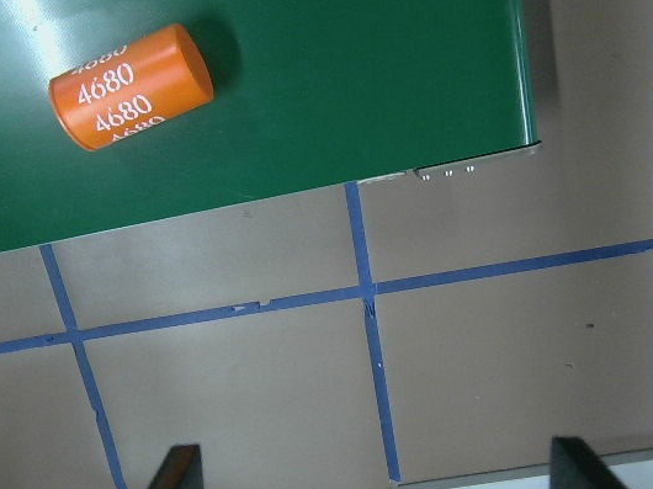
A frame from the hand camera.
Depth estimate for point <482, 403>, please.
approx. 49.1 cm
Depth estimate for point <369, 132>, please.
approx. 35.5 cm
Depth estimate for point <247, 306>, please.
approx. 46.9 cm
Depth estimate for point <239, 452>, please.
approx. 51.0 cm
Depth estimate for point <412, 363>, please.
approx. 48.1 cm
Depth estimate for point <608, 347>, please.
approx. 47.4 cm
